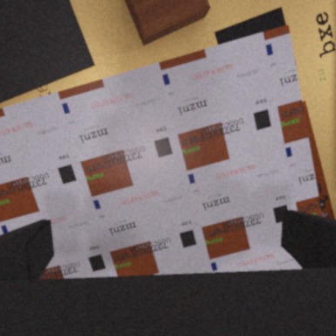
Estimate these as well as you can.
- Who's farther from the camera here, the spot at column 332, row 181 or the tile at column 13, row 45? Reply in plain English.
- Of the spot at column 332, row 181 and the tile at column 13, row 45, the more remote from the camera is the spot at column 332, row 181.
- The spot at column 168, row 248 or the spot at column 93, row 61, which one's closer? Reply in plain English.
- From the camera's viewpoint, the closer of the spot at column 93, row 61 and the spot at column 168, row 248 is the spot at column 93, row 61.
- distance camera the spot at column 319, row 59
Reply in plain English.
- The spot at column 319, row 59 lies at roughly 16.8 cm from the camera.
- distance from camera to the spot at column 285, row 157? Reply in plain English.
- Along the camera's viewing axis, the spot at column 285, row 157 is 17.6 cm out.
- Kindly provide the distance between the tile at column 13, row 45 and the spot at column 218, row 122. Reply in plain English.
- The straight-line distance between the tile at column 13, row 45 and the spot at column 218, row 122 is 12.7 cm.
- Camera distance of the spot at column 218, row 122? Reply in plain English.
- From the lens, the spot at column 218, row 122 is about 16.9 cm away.
- Find the distance between the spot at column 191, row 106 and the camera. Reply in plain English.
- The distance between the lens and the spot at column 191, row 106 is 16.5 cm.
